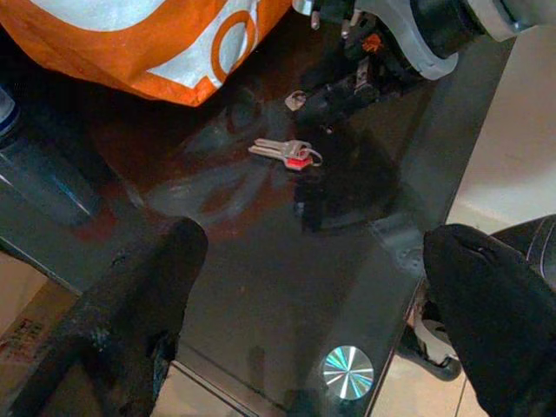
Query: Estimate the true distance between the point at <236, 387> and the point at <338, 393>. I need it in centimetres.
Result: 5.9 centimetres
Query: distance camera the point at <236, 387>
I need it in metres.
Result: 0.207 metres
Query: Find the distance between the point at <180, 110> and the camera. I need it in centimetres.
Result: 31.0 centimetres
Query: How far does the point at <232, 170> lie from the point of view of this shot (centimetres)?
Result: 27.7 centimetres
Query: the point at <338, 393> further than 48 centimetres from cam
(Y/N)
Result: N
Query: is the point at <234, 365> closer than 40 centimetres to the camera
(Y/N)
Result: Y
